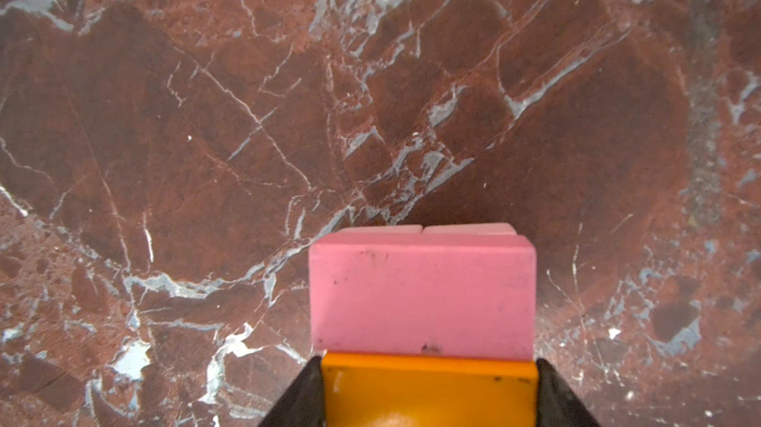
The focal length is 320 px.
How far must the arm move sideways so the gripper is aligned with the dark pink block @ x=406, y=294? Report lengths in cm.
left by 0.4

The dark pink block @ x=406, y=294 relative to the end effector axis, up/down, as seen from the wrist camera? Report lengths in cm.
up by 2.6

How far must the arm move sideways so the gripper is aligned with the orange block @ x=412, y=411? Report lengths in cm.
left by 0.2

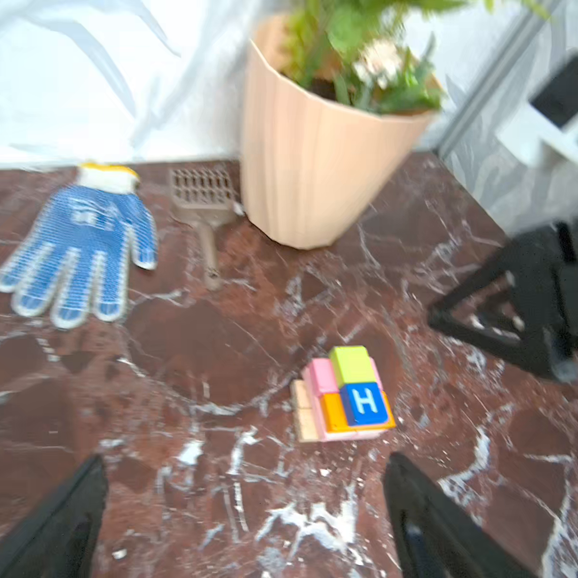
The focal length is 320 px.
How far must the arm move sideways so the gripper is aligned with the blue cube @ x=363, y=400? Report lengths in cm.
right by 10.2

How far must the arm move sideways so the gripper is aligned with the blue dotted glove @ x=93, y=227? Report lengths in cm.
left by 16.8

